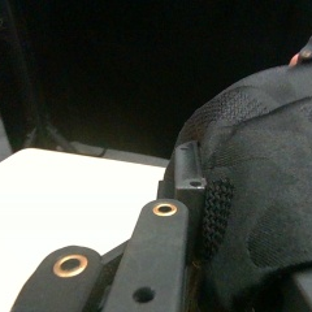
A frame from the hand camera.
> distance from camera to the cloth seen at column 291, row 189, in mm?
64
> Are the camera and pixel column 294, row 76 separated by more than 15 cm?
no
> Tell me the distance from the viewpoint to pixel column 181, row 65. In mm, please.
1007
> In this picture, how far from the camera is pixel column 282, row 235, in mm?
59
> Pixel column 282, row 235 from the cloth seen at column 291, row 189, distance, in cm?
1.2
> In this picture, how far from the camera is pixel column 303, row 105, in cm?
7.7
